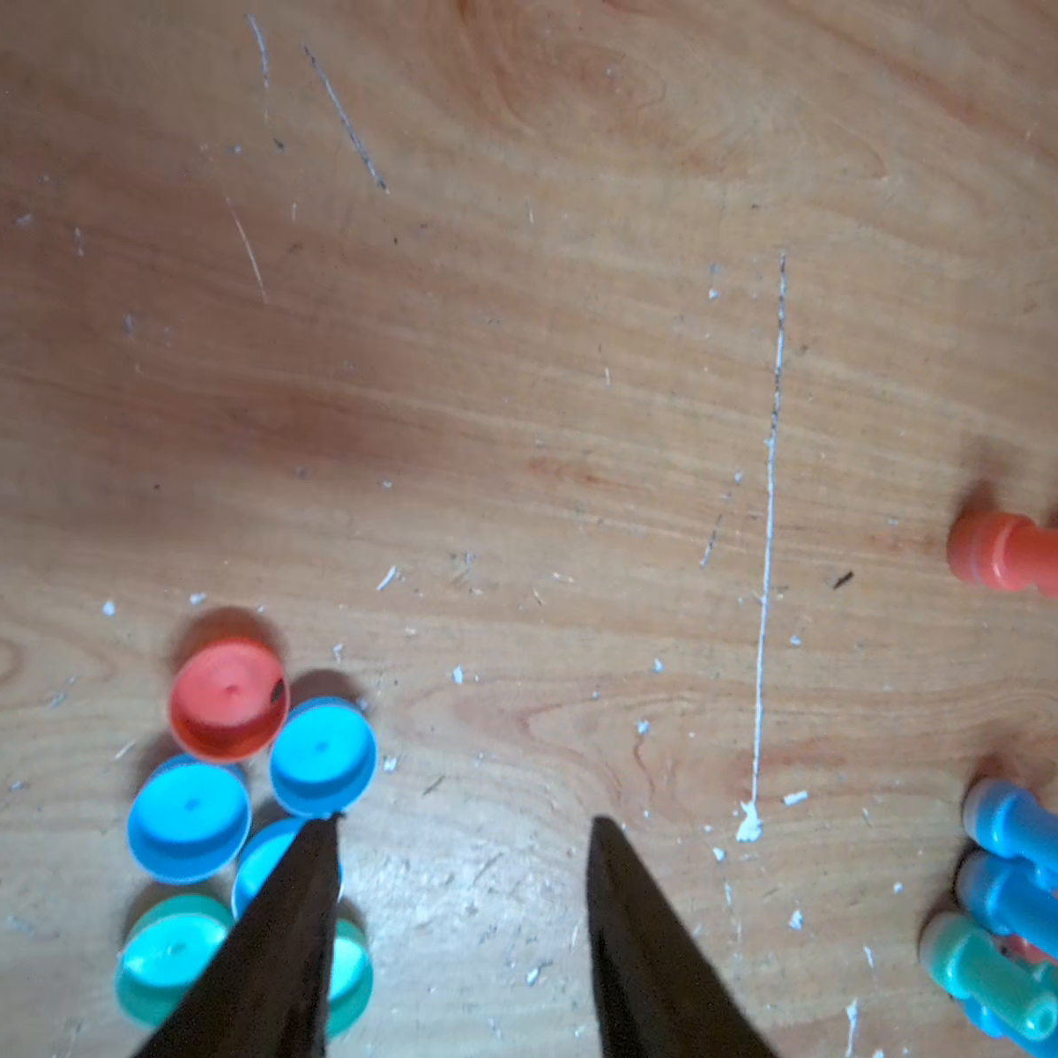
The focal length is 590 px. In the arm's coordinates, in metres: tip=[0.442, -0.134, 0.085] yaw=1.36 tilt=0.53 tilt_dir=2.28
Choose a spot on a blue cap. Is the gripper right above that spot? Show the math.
Blue cap: at (325, 747)
Where the gripper would land: (372, 704)
Error right in the picture ≈ -0.013 m
Error up in the picture ≈ -0.008 m
Picture right, in the arm's axes = (cos(yaw), sin(yaw)) = (cos(1.36), sin(1.36)) = (0.209, 0.978)
Picture up, in the arm's axes = (-sin(yaw), cos(yaw)) = (-0.978, 0.209)
Move = error right * picture right + error up * picture up = -0.013 * (0.209, 0.978) + (-0.008) * (-0.978, 0.209) = (0.005, -0.014) m
Target = tip + move = (0.442, -0.134) + (0.005, -0.014) = (0.447, -0.148) m
Distance to move = sqrt(0.005^2 + (-0.014)^2) = 0.015 m
Lined up (within 0.02 m)? 0.015 < 0.02, so yes
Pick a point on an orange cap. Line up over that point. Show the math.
Orange cap: at (226, 714)
Where the gripper would land: (372, 704)
Error right in the picture ≈ -0.036 m
Error up in the picture ≈ 0.002 m
Picture right, in the arm's axes = (cos(yaw), sin(yaw)) = (cos(1.36), sin(1.36)) = (0.209, 0.978)
Picture up, in the arm's axes = (-sin(yaw), cos(yaw)) = (-0.978, 0.209)
Move = error right * picture right + error up * picture up = -0.036 * (0.209, 0.978) + 0.002 * (-0.978, 0.209) = (-0.009, -0.035) m
Target = tip + move = (0.442, -0.134) + (-0.009, -0.035) = (0.433, -0.169) m
Distance to move = sqrt((-0.009)^2 + (-0.035)^2) = 0.036 m
Lined up before moving (within 0.02 m)? 0.036 >= 0.02, so no
